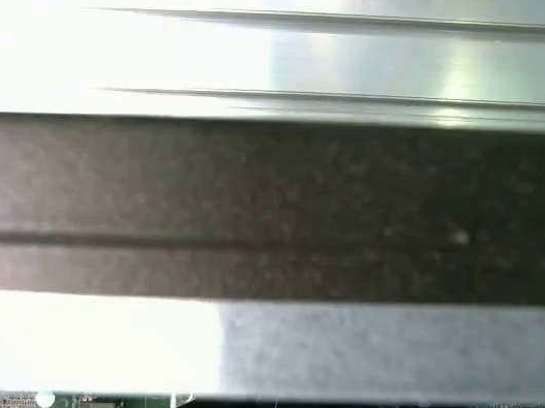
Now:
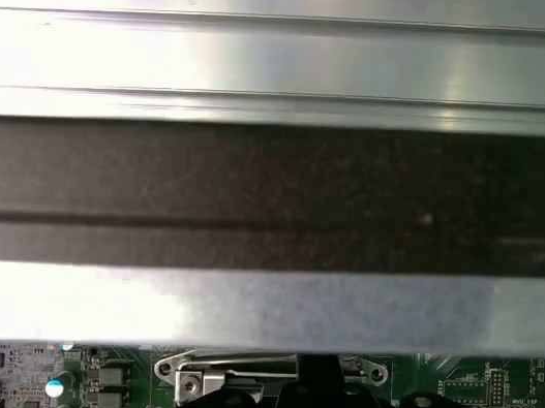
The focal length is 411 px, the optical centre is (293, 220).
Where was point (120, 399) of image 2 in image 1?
out of view
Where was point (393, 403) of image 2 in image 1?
out of view
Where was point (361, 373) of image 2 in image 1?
hidden
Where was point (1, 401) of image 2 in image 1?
out of view
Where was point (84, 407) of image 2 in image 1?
out of view
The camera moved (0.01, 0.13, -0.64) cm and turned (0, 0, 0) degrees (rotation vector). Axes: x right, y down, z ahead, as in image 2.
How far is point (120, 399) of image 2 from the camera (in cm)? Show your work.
Match in image 1: out of view, so can't triangulate
Depth by eye ≈ 17.3 cm
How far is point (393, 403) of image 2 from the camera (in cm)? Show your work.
Match in image 1: out of view, so can't triangulate
Depth by eye ≈ 18.1 cm
